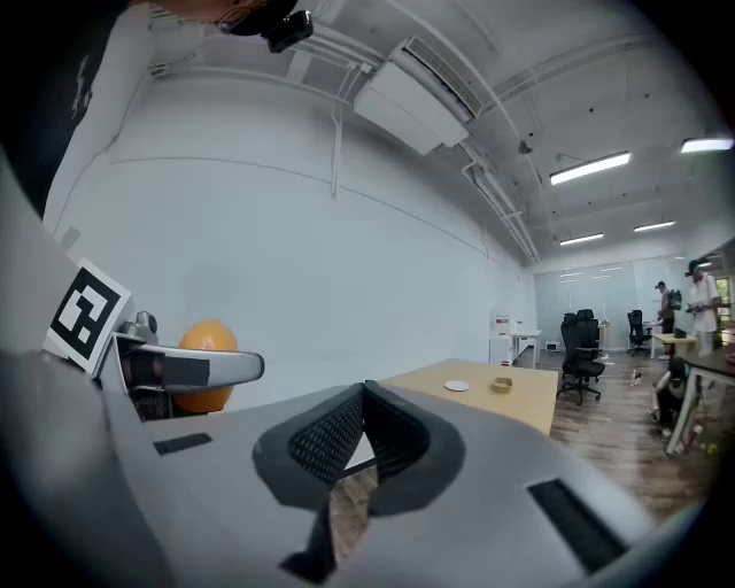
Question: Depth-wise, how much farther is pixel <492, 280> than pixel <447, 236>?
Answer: Roughly 0.6 m

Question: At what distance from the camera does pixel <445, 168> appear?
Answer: Roughly 1.8 m

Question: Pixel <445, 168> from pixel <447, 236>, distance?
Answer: Roughly 1.1 m

